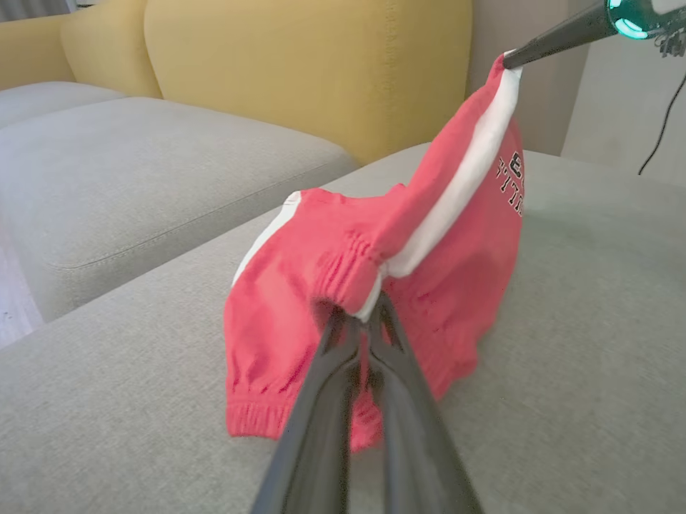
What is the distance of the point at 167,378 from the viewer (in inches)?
8.72

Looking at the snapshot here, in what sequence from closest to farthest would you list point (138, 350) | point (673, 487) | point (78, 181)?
point (673, 487), point (138, 350), point (78, 181)

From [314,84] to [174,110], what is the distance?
0.471 metres

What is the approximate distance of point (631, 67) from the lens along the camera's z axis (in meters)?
0.796

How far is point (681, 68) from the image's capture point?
0.730m

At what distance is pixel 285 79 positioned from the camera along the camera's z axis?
32.43 inches

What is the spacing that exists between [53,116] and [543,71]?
52.19 inches

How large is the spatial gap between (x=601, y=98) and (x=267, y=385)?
43.40 inches

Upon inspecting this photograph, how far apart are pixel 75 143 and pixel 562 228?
0.913 metres

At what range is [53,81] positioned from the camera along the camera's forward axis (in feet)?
6.124

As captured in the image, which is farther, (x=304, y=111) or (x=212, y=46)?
(x=212, y=46)

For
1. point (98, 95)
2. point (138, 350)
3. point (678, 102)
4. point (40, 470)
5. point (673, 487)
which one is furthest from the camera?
point (98, 95)

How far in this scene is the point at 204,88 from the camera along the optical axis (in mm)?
1105

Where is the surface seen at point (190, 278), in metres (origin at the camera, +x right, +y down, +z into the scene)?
(-0.136, 0.019, 0.319)

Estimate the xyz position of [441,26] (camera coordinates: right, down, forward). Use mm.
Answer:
(187, -438, 663)

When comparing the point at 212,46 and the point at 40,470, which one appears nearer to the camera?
the point at 40,470

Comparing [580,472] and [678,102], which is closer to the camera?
[580,472]

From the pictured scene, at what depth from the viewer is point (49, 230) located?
1.614ft

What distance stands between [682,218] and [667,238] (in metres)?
0.061

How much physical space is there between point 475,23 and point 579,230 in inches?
25.87

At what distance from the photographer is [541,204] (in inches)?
14.93

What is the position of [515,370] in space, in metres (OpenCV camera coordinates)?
(0.108, 0.071, 0.209)

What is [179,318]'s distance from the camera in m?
0.270
